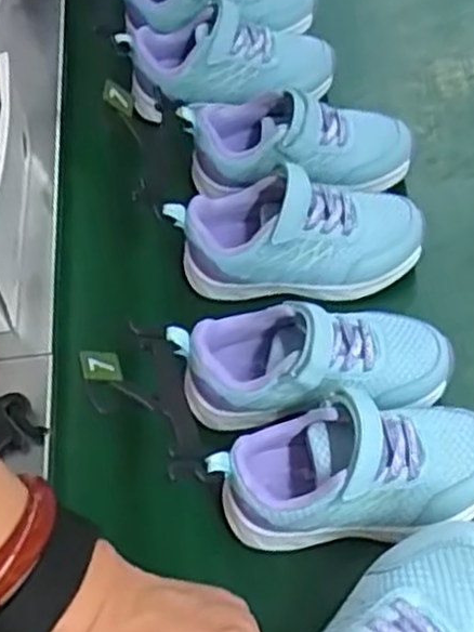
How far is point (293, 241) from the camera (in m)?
0.508
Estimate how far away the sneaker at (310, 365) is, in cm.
48.9
